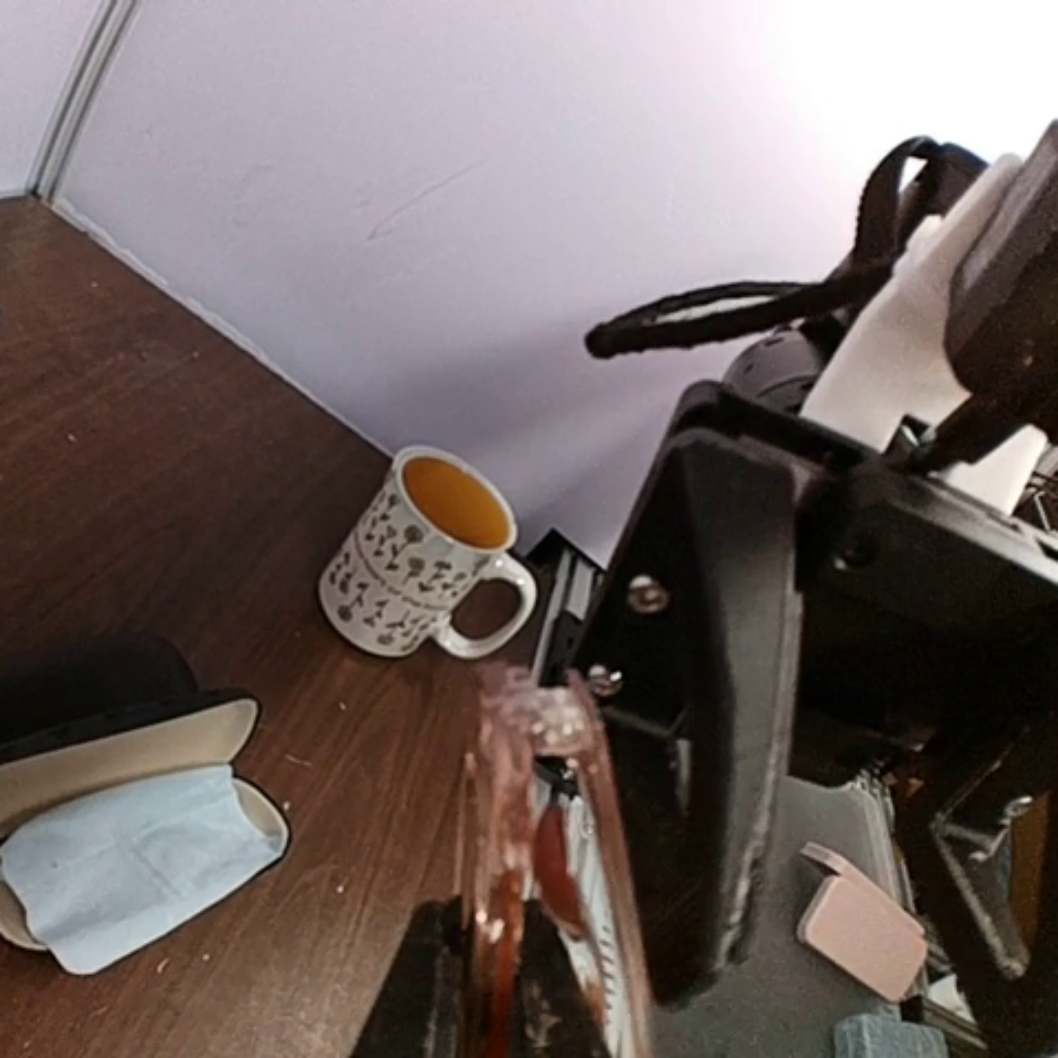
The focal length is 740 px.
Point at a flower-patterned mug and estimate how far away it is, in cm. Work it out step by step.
Pixel: (393, 583)
Edges: (388, 655), (493, 487)
Apparent size = √((493 - 388)² + (655 - 487)²) = 198 px
Physical size ≈ 13.5 cm
Distance = focal length · physical size / apparent size = 740 · 13.5 / 198 = 50.5 cm
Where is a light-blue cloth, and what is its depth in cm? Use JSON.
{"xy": [117, 865], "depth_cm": 28.8}
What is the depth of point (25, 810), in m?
0.267
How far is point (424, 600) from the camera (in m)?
0.473
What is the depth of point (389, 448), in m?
0.774
